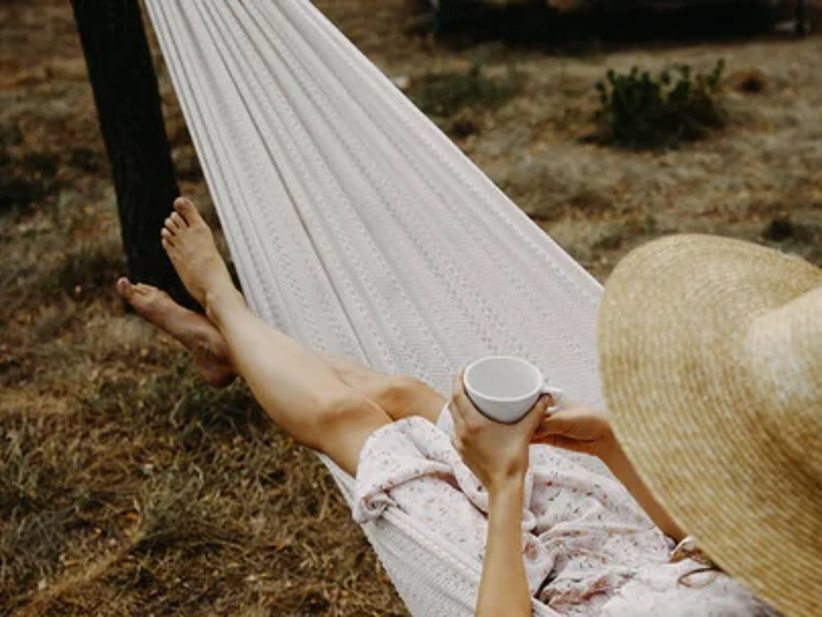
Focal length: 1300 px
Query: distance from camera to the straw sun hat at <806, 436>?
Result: ~1160 mm
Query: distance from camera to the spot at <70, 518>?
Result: ~2143 mm
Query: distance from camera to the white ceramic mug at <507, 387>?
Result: ~1456 mm
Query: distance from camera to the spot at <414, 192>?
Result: ~1982 mm
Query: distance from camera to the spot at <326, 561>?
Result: ~2100 mm
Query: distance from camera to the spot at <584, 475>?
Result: ~1704 mm
